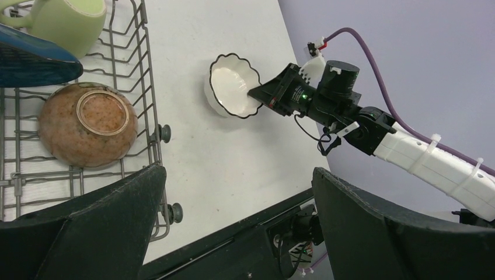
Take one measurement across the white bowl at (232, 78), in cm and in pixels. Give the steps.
Physical size ≈ 13.8 cm
Edge pixels: (230, 53), (234, 115)
Apparent size = √((234 − 230)² + (115 − 53)²) = 62 px
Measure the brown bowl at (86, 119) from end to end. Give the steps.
Physical size ≈ 11.7 cm
Edge pixels: (87, 82), (87, 167)
Apparent size = 167 − 82 = 85 px
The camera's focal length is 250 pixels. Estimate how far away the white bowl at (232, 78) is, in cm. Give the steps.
Depth = focal length × physical size ÷ apparent size = 250 × 13.8 ÷ 62 = 55.6 cm
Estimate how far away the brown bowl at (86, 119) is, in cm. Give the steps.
Depth = focal length × physical size ÷ apparent size = 250 × 11.7 ÷ 85 = 34.4 cm
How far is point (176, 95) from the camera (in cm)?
51.3
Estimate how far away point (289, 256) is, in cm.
60.5
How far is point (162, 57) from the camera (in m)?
0.513
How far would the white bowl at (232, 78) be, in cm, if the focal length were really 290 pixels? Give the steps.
Depth = focal length × physical size ÷ apparent size = 290 × 13.8 ÷ 62 = 64.5 cm
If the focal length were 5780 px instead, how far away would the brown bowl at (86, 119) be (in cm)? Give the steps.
Depth = focal length × physical size ÷ apparent size = 5780 × 11.7 ÷ 85 = 795.6 cm
